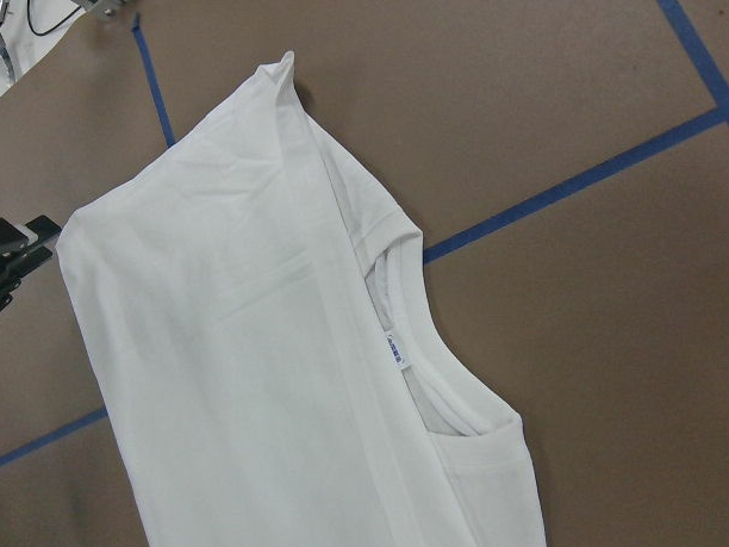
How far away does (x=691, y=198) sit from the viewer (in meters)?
0.331

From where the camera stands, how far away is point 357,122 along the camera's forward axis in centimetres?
43.6

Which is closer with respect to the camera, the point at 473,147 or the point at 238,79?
the point at 473,147

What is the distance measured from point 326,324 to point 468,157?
0.535 ft

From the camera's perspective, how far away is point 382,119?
0.426m

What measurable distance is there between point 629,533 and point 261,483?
0.265 metres

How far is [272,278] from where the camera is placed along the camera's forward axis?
45.3 centimetres

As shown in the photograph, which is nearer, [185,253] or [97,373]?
[185,253]

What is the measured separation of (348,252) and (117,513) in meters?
0.332

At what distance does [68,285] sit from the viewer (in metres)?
0.550

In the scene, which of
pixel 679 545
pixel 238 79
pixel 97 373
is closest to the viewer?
pixel 679 545

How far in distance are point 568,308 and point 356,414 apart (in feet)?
0.551

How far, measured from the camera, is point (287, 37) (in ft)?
1.554

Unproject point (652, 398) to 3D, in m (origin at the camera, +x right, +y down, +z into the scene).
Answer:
(0.173, 0.075, 0.330)

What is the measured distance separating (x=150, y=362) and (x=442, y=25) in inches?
14.88

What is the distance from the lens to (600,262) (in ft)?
1.145

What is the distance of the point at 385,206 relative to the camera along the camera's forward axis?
16.28 inches

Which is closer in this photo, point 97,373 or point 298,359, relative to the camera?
point 298,359

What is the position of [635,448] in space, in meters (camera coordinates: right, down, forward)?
(0.163, 0.106, 0.331)

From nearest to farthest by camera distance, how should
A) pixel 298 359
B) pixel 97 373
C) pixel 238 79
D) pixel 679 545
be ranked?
pixel 679 545, pixel 298 359, pixel 238 79, pixel 97 373

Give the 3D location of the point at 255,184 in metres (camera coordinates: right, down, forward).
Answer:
(-0.092, -0.076, 0.468)

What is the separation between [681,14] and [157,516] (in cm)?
55.0

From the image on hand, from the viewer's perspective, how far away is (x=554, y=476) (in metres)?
0.349
